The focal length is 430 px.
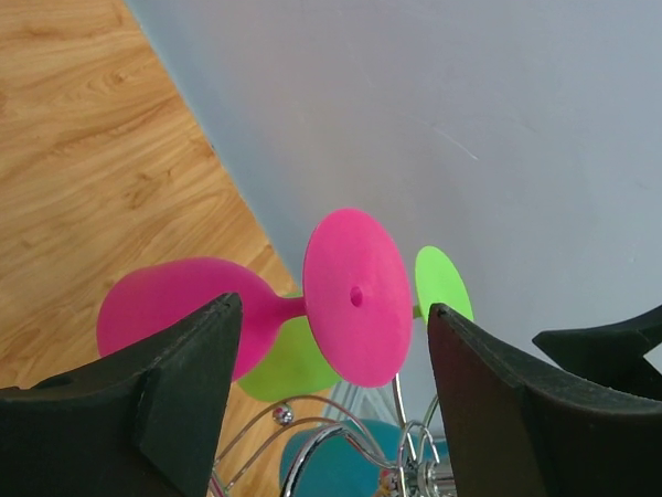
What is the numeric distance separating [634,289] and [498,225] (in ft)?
0.698

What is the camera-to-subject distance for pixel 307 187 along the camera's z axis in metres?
0.687

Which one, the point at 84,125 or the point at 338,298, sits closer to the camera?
the point at 338,298

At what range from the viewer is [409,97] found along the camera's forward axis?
56.8 cm

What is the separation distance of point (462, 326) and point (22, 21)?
537mm

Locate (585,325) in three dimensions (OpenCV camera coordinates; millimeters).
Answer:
(393, 118, 656)

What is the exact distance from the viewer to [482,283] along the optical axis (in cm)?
67.6

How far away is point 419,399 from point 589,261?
1.400 ft

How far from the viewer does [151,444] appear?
7.9 centimetres

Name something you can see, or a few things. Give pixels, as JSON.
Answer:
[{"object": "pink glass", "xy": [355, 298]}]

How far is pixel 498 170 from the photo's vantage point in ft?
1.900

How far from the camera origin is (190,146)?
1.950 ft

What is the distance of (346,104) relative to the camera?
0.599m

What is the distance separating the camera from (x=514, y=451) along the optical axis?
0.247ft

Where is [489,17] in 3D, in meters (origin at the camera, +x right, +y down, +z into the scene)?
(0.183, -0.267, 0.495)

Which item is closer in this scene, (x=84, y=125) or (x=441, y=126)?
(x=84, y=125)

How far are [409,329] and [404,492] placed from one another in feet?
0.245

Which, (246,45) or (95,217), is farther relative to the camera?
(246,45)
